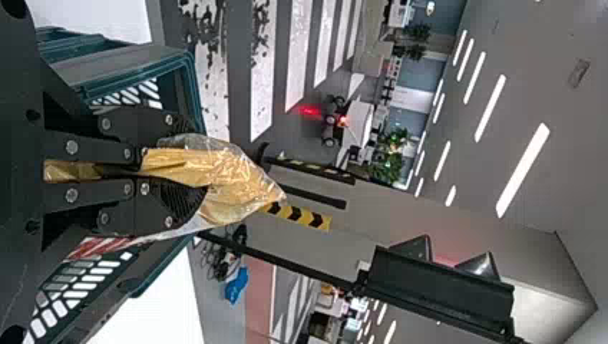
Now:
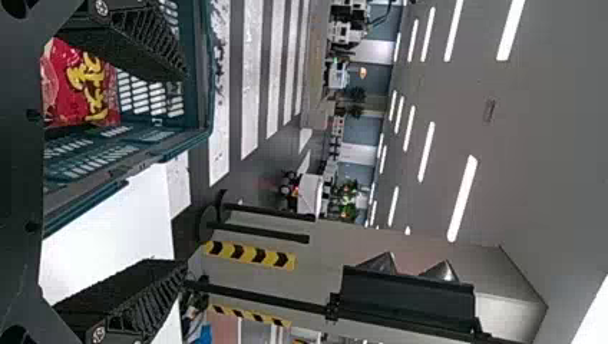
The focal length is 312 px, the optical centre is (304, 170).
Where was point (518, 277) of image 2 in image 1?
[569, 270]
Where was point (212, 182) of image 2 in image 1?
[254, 137]
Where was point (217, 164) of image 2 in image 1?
[259, 119]
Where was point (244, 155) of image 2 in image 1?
[288, 107]
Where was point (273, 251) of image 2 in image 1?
[309, 211]
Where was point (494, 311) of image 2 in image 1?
[532, 303]
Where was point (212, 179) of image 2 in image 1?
[254, 134]
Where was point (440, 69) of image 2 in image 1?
[525, 12]
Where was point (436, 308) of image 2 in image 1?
[468, 303]
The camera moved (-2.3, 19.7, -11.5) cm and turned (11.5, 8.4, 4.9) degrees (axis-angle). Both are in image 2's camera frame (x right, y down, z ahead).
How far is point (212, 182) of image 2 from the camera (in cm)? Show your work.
Same point in image 1: (254, 137)
Lens distortion: small
Without the rotation = (254, 137) rotated by (-11.5, -8.4, -4.9) degrees = (205, 206)
Disparity in y = 206 − 182 = 24 px
Pixels from centre = 206 − 170 = 36 px
Depth = (focal length × move down − pixels from centre × move ahead) / disparity = (312 × 19.7 − 36 × (-11.5)) / 24 = (6146.4 − (-414)) / 24 = 6560.4 / 24 = 273.3 cm
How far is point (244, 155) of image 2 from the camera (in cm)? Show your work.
Same point in image 1: (288, 107)
Lens distortion: small
Without the rotation = (288, 107) rotated by (-11.5, -8.4, -4.9) degrees = (239, 173)
Disparity in y = 173 − 155 = 18 px
Pixels from centre = 173 − 170 = 3 px
Depth = (focal length × move down − pixels from centre × move ahead) / disparity = (312 × 19.7 − 3 × (-11.5)) / 18 = (6146.4 − (-34.5)) / 18 = 6180.9 / 18 = 343.4 cm
